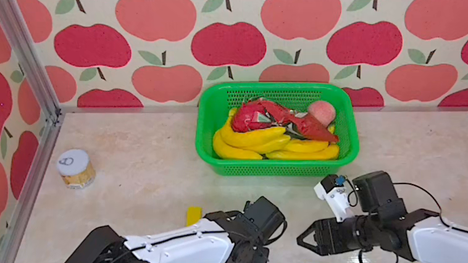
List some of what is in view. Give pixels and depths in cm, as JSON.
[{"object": "pink peach toy", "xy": [325, 111], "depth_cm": 113.5}, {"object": "yellow banana bunch", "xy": [276, 144], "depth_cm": 104.9}, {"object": "red snack packet", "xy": [252, 115], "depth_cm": 110.4}, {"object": "green plastic basket", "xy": [215, 100], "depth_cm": 115.3}]
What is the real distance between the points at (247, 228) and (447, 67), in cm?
76.6
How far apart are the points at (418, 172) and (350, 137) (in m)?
0.202
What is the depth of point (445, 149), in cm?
115.2
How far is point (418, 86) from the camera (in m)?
1.228
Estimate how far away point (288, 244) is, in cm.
98.3
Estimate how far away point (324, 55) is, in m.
1.150
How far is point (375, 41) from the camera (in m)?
1.118
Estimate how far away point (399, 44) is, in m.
1.127
